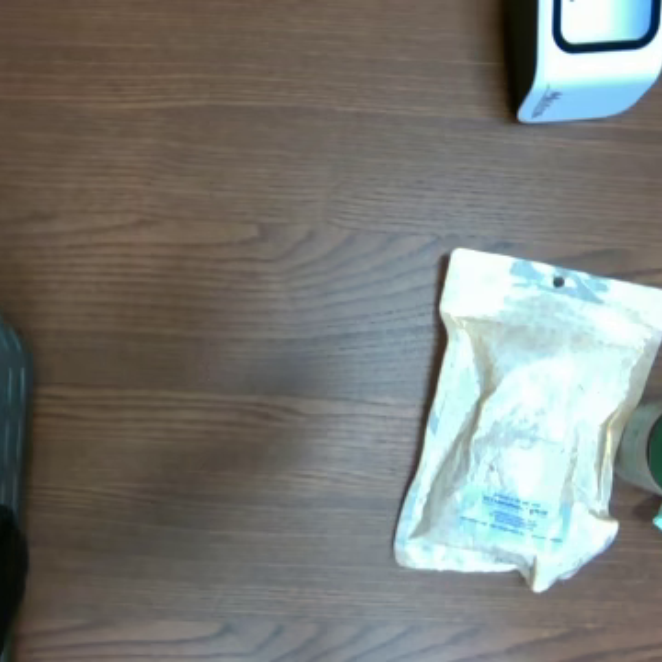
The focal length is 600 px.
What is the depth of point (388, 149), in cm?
44.0
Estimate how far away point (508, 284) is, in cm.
42.4
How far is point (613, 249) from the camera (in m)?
0.45
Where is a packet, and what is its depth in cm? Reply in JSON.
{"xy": [554, 330], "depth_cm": 41.9}
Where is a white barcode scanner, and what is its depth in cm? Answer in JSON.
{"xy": [587, 45], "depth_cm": 38.5}
